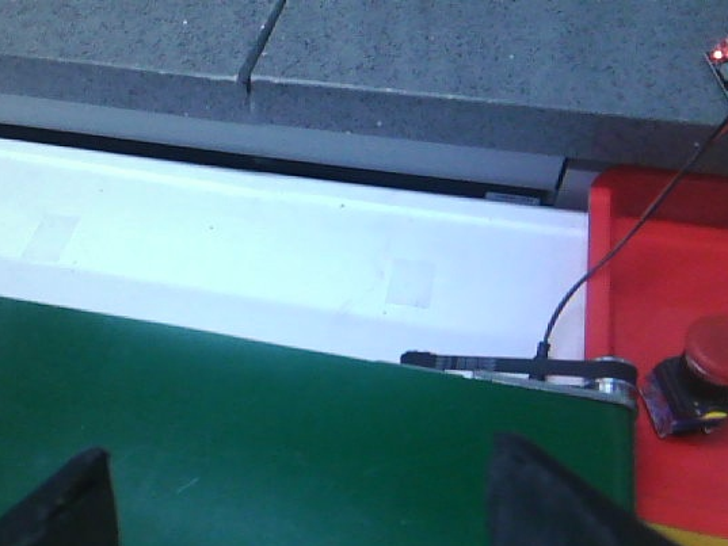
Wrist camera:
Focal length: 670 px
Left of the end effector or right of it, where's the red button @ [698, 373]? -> right
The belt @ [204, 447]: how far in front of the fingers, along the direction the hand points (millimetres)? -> 186 mm
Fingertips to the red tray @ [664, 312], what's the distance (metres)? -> 0.394 m
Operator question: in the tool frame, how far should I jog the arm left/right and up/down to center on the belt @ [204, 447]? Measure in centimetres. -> left: 4.9 cm, down: 10.8 cm
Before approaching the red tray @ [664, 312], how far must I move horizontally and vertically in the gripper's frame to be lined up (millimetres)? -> right: 232 mm, down: 82 mm
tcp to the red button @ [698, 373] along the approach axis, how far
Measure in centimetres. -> 20.9 cm
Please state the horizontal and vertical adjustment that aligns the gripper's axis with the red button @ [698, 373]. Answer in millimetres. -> right: 199 mm, down: 78 mm
